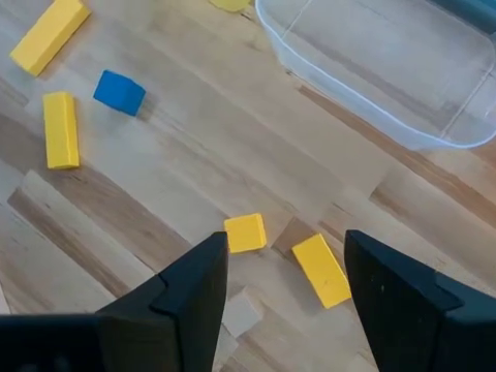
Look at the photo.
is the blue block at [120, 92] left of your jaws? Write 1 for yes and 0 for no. 1
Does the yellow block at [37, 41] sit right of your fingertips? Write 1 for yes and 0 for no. 0
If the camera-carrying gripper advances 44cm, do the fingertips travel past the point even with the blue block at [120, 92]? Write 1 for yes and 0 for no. 1
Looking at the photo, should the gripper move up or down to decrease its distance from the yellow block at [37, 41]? up
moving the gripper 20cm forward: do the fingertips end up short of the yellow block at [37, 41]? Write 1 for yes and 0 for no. 1
